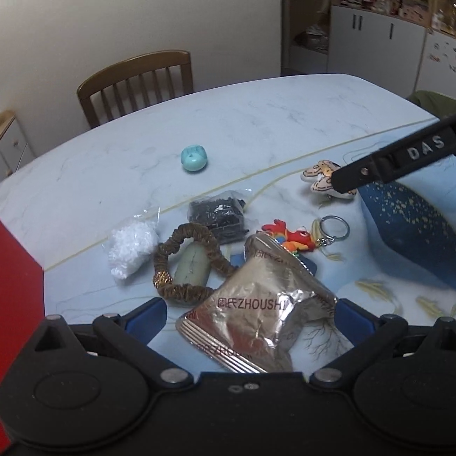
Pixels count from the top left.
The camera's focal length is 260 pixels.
the teal pebble at (192, 157) grip opening: 3.0 centimeters
more distant of the teal pebble at (192, 157) / the plastic packet at (132, 242): The teal pebble
